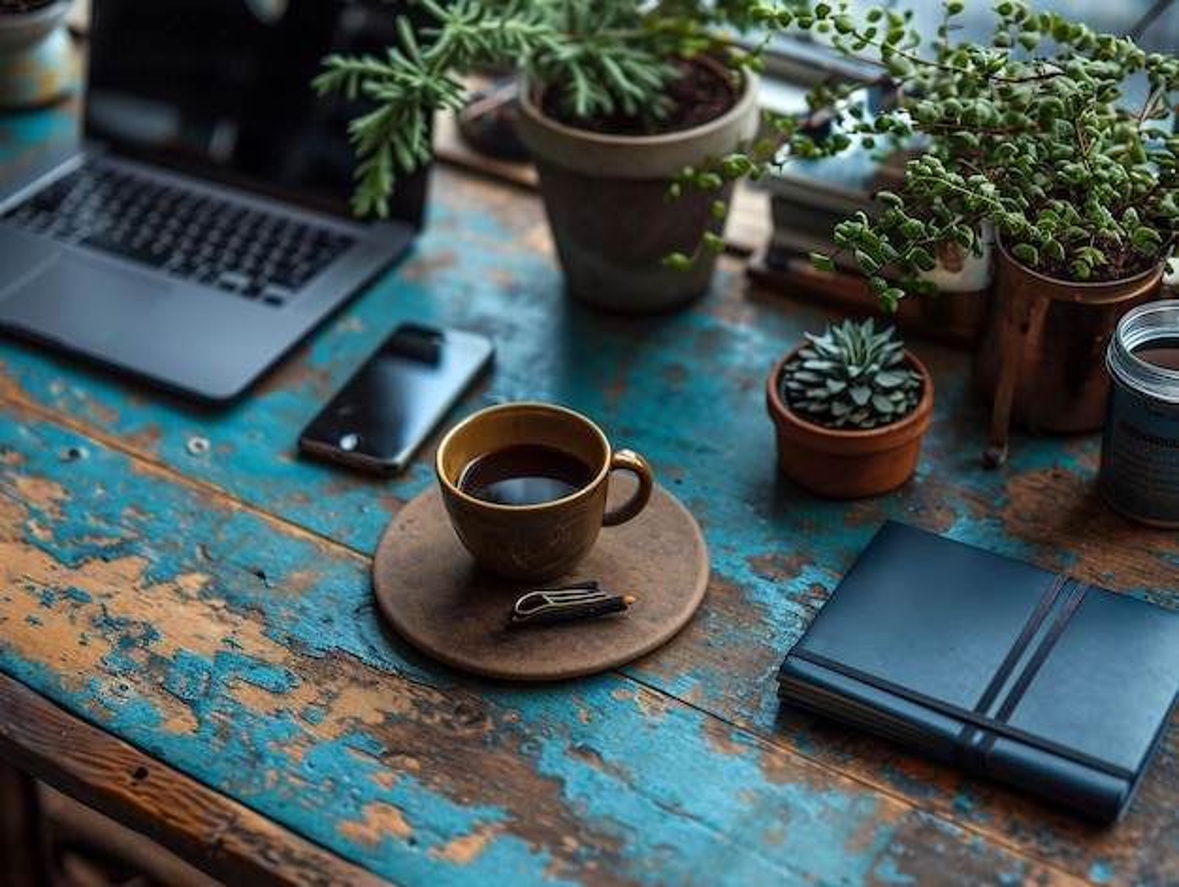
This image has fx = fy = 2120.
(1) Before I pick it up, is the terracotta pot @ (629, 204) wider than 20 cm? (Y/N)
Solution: N
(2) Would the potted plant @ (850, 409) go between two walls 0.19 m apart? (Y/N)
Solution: Y
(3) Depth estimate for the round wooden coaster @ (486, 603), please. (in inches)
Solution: About 40.6 in
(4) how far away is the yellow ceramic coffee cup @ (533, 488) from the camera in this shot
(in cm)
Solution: About 103.0 cm
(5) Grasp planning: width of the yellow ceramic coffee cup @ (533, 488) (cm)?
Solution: About 8.6 cm
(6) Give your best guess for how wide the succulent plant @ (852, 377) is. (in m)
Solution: About 0.071 m
